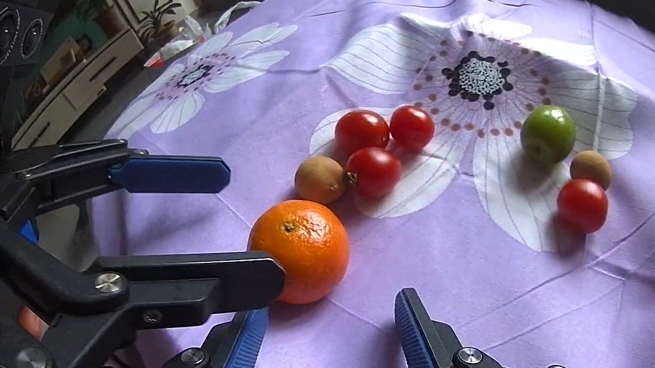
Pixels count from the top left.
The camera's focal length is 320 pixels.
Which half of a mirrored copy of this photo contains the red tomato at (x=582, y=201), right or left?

Left

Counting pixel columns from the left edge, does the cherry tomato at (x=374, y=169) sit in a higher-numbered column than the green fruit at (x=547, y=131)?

No

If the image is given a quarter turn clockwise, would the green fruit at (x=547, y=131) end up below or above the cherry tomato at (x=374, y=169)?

Below

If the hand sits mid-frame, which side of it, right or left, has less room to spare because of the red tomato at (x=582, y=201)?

Right

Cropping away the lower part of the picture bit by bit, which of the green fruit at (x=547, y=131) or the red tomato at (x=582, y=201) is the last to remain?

The green fruit

